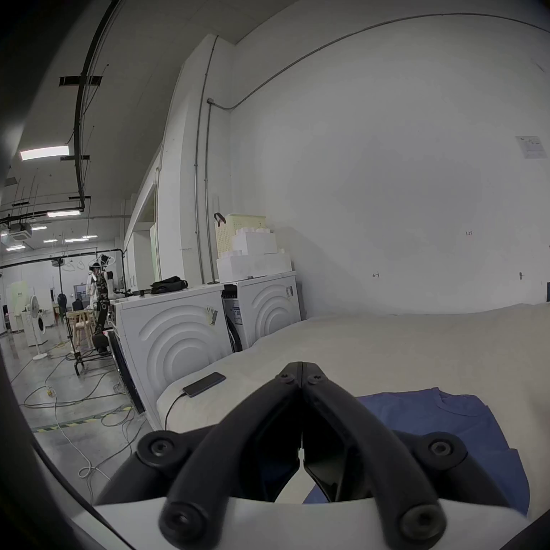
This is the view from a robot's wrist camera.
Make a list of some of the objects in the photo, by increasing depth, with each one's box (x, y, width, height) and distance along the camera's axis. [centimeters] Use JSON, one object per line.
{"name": "black smartphone", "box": [183, 372, 43, 25], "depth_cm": 58.4}
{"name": "white washing machine", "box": [111, 284, 121, 146], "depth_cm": 73.0}
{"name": "white toy block", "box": [217, 252, 75, 31], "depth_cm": 114.3}
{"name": "white washing machine", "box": [223, 271, 78, 78], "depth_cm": 121.3}
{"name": "white toy block", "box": [231, 228, 47, 27], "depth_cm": 134.1}
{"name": "beige plastic crate", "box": [214, 214, 52, 44], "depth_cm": 144.7}

